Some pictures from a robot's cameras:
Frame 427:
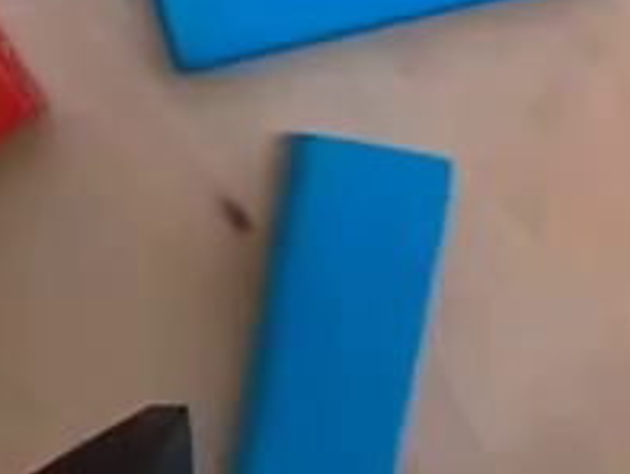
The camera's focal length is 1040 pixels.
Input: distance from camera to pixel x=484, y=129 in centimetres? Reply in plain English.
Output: Somewhere near 17.0 centimetres.
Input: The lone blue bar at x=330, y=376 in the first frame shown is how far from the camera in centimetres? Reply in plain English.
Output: Maybe 15.6 centimetres.
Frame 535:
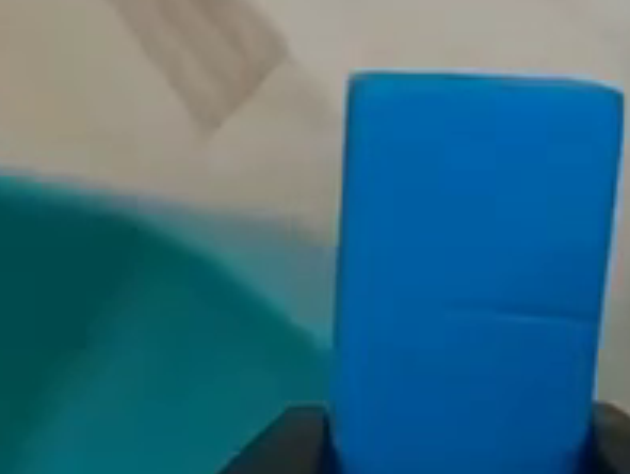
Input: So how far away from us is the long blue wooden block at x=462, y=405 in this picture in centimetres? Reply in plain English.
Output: The depth is 9.4 centimetres.
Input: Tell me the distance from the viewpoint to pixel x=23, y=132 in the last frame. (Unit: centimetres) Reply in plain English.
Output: About 25.8 centimetres.
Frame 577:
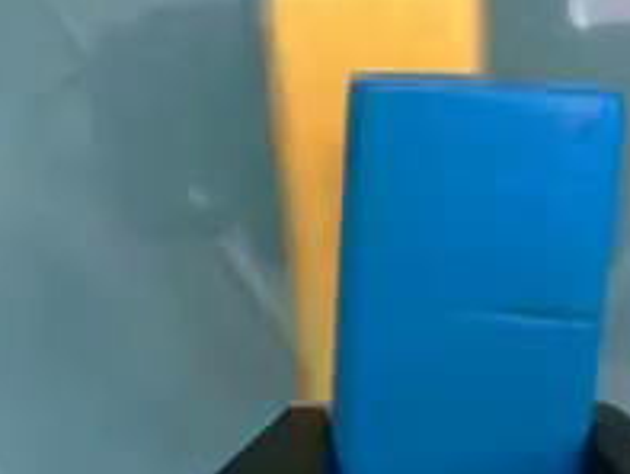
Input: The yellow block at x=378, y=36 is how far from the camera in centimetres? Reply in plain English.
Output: About 12.0 centimetres.
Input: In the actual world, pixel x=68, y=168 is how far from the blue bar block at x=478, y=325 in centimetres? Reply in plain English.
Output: Approximately 7.4 centimetres.
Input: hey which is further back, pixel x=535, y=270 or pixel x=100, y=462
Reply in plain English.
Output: Looks like pixel x=100, y=462.
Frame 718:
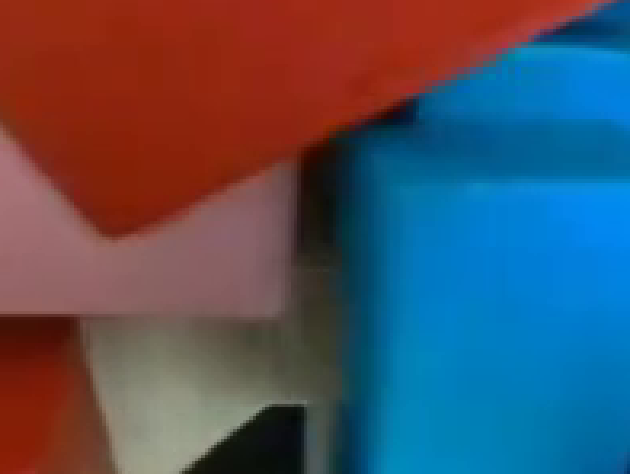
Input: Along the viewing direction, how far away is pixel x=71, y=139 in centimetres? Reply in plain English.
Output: 8.5 centimetres, roughly.
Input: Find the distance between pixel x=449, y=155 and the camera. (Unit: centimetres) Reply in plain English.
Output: Depth: 7.7 centimetres.
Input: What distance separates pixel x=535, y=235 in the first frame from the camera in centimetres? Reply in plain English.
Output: 17.5 centimetres, roughly.
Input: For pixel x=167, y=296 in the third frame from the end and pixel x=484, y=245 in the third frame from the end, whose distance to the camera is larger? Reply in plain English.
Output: Pixel x=167, y=296 in the third frame from the end is further away.
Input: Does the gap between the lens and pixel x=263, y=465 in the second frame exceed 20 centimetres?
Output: No
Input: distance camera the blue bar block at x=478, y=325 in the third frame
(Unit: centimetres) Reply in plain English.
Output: The depth is 9.3 centimetres.
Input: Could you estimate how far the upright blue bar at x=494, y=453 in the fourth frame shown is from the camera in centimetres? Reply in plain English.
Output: 8.3 centimetres, roughly.
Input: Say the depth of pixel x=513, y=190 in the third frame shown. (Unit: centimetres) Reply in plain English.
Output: It's 9.0 centimetres away.
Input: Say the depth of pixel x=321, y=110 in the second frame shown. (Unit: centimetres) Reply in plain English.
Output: Pixel x=321, y=110 in the second frame shown sits about 22.4 centimetres away.
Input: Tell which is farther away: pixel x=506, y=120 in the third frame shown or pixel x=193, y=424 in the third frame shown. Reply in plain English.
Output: pixel x=193, y=424 in the third frame shown
